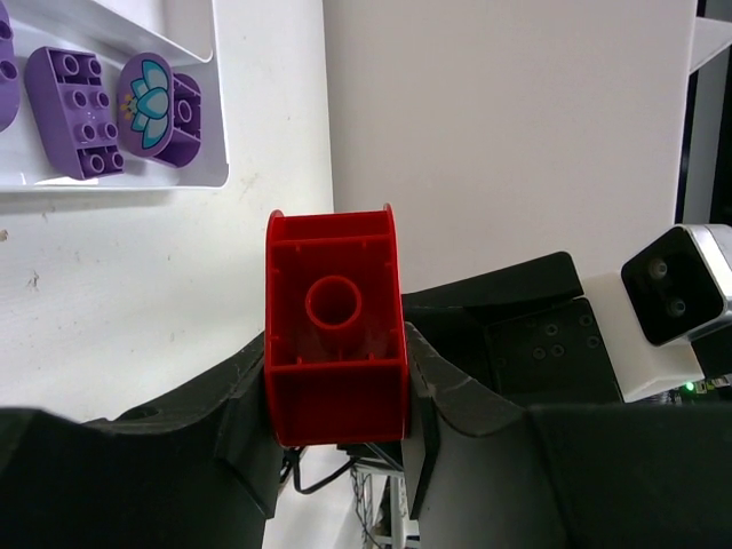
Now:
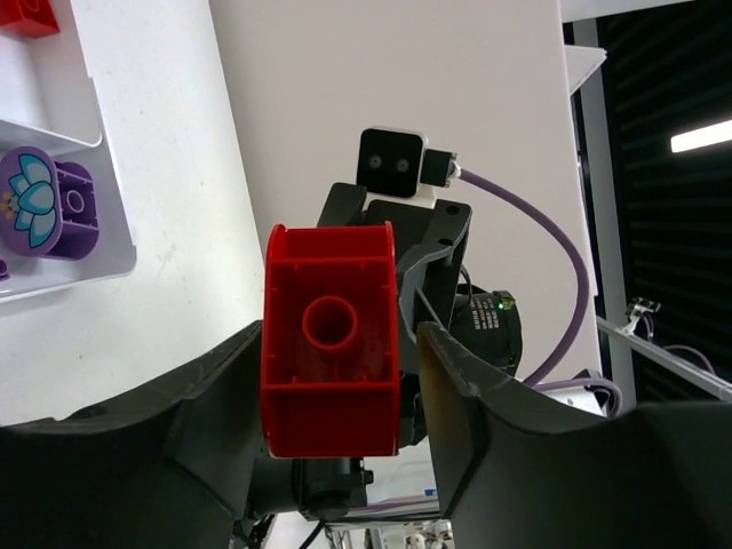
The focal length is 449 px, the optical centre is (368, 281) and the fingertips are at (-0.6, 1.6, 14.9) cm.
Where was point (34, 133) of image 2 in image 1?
[157, 40]
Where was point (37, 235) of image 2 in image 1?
[149, 137]
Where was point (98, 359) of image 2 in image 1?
[182, 264]
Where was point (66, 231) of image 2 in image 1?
[174, 138]
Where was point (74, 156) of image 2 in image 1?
[187, 69]
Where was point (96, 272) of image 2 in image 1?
[192, 182]
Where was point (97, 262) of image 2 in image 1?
[194, 173]
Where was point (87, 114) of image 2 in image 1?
[202, 30]
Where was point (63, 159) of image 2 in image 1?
[178, 70]
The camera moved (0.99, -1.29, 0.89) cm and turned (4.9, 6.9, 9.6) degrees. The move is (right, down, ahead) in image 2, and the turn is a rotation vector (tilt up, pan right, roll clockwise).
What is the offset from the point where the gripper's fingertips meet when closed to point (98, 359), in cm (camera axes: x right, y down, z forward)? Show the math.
Match in image 1: (182, 264)
Lens distortion: small, but there's too little parallax to triangulate reliably
Depth by eye ~ 32.0 cm
Right of the camera ~ -19.5 cm
Down from the camera ~ 5.7 cm
Offset = (right, down, depth) - fingertips = (-19.5, 5.7, 32.0) - (-0.6, 1.6, 14.9) = (-18.9, 4.1, 17.1) cm
If I closed now, would that point be between the fingertips? no
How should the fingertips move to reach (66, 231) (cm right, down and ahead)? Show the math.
Match in image 1: (174, 138)
Lens distortion: small
Corrected for the turn = (174, 138) rotated by (-4.9, -6.9, -9.6) degrees = (92, 211)
Shift in x = 92 - 66 = 26 px
Pixels from centre = 92 - 368 = -276 px
Depth = (focal length * move right - pixels from centre * move ahead) / shift = (449 * 0.99 - (-276) * 0.89) / 26 = (444.51 - (-245.64)) / 26 = 690.15 / 26 = 26.5 cm
Right of the camera ~ -18.0 cm
Down from the camera ~ -3.0 cm
Offset = (right, down, depth) - fingertips = (-18.0, -3.0, 26.5) - (-0.6, 1.6, 14.9) = (-17.4, -4.6, 11.6) cm
If I closed now, would that point be between the fingertips? no
